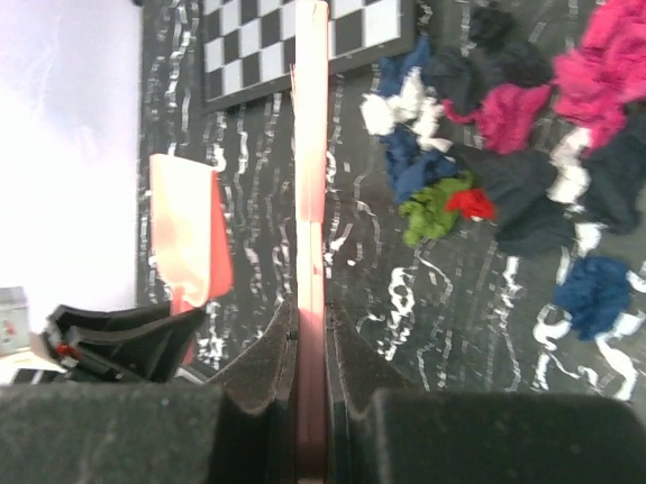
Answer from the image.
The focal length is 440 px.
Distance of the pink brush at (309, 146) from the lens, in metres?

It's about 0.13 m away.

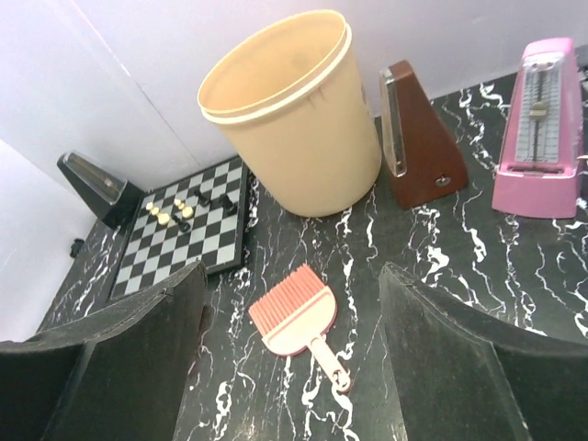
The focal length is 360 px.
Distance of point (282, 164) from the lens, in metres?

It's about 0.51 m away.

